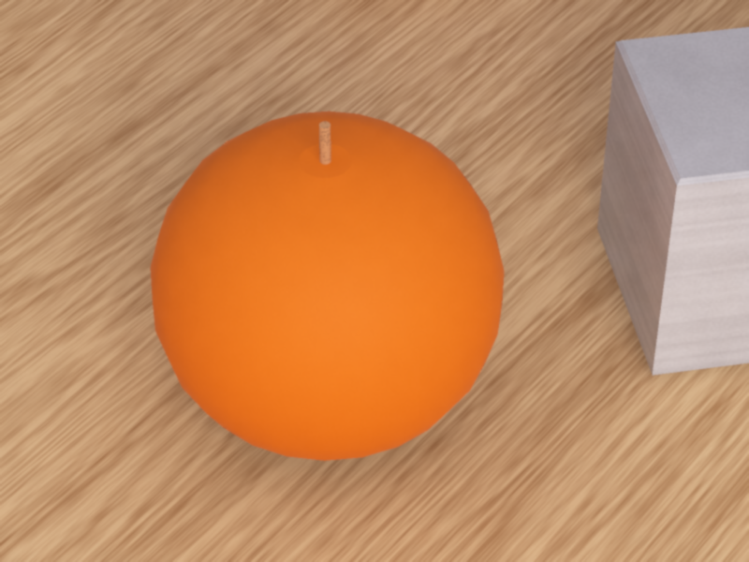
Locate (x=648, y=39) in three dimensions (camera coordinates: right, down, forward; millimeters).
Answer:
(67, -59, 529)

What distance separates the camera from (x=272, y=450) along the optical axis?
0.494m

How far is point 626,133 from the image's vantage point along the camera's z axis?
1.740 feet

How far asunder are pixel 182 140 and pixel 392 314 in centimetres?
15.4

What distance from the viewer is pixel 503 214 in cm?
57.9

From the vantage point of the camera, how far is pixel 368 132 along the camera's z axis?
0.487 meters

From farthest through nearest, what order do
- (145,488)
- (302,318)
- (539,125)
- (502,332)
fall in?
(539,125), (502,332), (145,488), (302,318)

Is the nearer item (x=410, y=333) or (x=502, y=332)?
(x=410, y=333)

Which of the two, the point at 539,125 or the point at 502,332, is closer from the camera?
the point at 502,332

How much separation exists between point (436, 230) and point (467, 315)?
0.067ft

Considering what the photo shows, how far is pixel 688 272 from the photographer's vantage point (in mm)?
511

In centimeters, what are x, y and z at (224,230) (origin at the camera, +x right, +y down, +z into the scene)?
(-3.3, -1.1, 47.1)

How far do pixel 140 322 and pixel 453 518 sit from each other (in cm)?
10.1

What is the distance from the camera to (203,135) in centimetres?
60.3

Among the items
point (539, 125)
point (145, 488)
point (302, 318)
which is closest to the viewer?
point (302, 318)

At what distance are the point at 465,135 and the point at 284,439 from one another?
0.149m

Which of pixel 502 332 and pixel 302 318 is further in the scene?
pixel 502 332

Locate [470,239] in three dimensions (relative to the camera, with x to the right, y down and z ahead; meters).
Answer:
(0.021, -0.009, 0.480)

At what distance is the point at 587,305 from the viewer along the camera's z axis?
55.3 centimetres

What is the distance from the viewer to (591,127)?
0.606 m

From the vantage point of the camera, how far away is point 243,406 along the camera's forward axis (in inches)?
18.82

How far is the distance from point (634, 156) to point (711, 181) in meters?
0.037

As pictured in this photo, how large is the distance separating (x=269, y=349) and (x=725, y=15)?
0.239 m
